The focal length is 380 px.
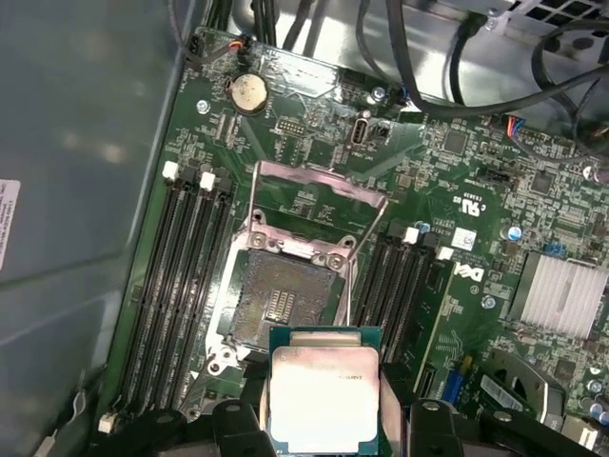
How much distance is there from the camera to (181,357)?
0.738 feet

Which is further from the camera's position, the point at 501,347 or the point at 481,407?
the point at 501,347

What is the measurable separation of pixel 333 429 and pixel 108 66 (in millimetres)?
168

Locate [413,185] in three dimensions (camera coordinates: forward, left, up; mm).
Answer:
(225, -65, 29)

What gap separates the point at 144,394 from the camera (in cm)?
22.6

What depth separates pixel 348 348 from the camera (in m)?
0.15

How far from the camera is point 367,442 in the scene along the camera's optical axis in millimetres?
148

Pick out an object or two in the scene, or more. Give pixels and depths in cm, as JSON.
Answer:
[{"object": "cpu", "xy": [324, 387], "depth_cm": 14.5}, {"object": "open socket", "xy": [280, 303], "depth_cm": 22.4}]

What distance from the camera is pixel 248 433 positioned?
0.09 meters

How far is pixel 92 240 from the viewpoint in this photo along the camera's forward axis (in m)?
0.17

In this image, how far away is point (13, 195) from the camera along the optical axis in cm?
11.7

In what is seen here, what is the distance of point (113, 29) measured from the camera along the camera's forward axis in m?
0.14

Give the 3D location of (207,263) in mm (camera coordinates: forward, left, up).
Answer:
(223, 57, -18)

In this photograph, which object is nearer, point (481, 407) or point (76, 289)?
point (76, 289)

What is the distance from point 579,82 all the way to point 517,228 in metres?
0.09

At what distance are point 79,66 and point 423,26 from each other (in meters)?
0.20

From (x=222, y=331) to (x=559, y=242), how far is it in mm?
214

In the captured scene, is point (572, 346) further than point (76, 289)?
Yes
